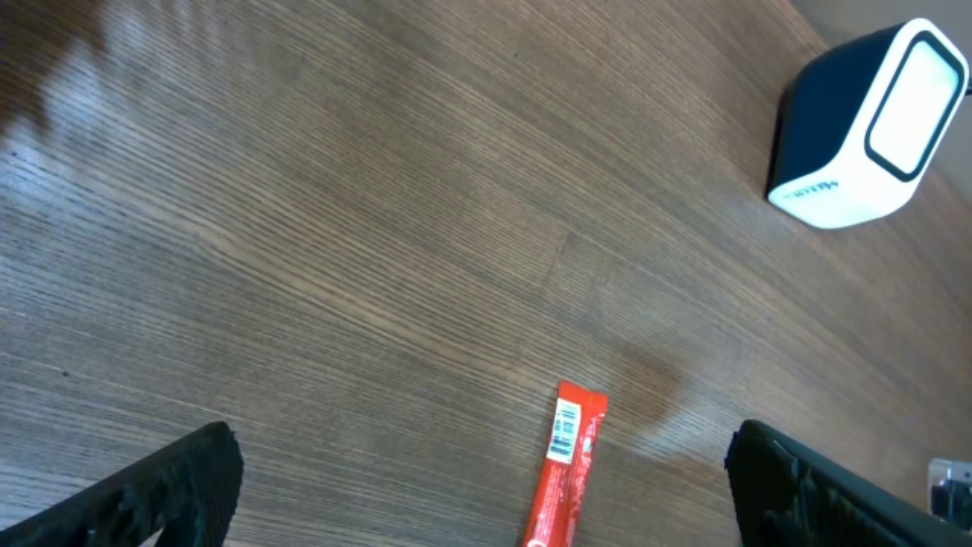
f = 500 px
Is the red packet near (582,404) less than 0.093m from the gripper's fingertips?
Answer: No.
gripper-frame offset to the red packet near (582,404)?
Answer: Right 0.055m; down 0.119m; forward 0.151m.
